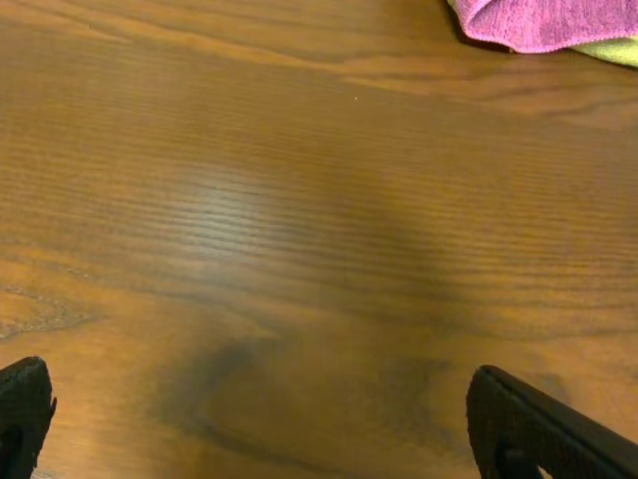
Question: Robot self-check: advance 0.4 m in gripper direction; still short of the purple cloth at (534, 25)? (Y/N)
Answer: N

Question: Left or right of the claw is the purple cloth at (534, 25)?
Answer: Right

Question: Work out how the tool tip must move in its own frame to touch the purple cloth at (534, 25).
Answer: Right by 0.208 m, then up by 0.083 m, then forward by 0.288 m

